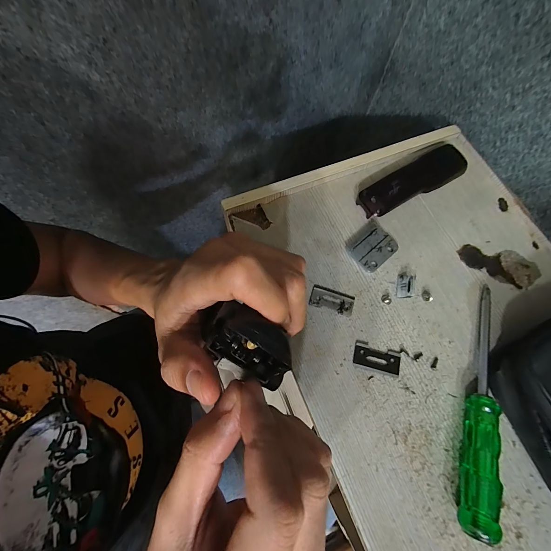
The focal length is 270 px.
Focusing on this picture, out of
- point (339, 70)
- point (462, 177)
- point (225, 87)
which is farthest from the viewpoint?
point (339, 70)

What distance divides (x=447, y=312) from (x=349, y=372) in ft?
0.364

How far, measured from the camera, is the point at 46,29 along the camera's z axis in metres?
0.269

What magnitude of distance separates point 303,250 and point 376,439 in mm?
175

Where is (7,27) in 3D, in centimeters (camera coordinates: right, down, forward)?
(-25.5, -23.6, 25.6)

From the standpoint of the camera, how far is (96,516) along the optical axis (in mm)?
277

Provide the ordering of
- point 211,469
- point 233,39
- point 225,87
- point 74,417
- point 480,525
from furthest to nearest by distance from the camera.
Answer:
point 225,87, point 233,39, point 74,417, point 480,525, point 211,469

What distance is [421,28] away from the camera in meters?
0.358

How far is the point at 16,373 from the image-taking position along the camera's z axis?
0.233 meters

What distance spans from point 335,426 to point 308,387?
3.5 cm

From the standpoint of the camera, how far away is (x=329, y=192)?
0.967 feet

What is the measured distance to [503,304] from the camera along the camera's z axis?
25.7 cm

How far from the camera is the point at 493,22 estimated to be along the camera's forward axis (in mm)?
284

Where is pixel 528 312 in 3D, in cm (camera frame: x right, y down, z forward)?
(23.9, 3.4, 25.4)

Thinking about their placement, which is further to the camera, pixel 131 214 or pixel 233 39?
pixel 131 214

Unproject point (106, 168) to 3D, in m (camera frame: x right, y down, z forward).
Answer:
(-0.272, -0.172, 0.434)

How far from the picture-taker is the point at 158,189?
51.8 cm

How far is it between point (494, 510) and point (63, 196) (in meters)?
0.635

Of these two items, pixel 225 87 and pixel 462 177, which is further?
pixel 225 87

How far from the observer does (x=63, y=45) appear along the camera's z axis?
0.934 feet

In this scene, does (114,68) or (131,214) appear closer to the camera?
(114,68)

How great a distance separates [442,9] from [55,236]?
54.4 centimetres

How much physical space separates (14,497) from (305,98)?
62.3 cm
